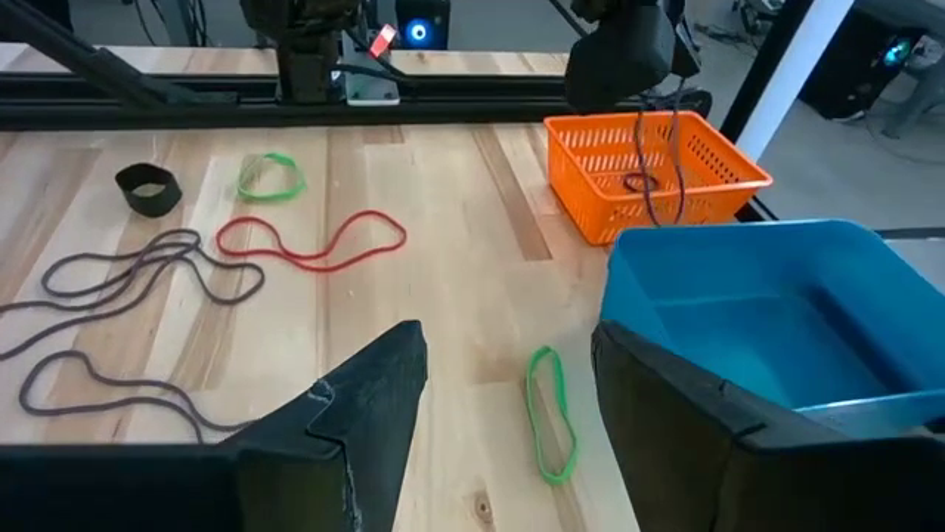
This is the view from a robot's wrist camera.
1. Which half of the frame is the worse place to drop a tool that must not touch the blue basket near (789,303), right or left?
Right
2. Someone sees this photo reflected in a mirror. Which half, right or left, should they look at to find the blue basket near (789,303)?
Left
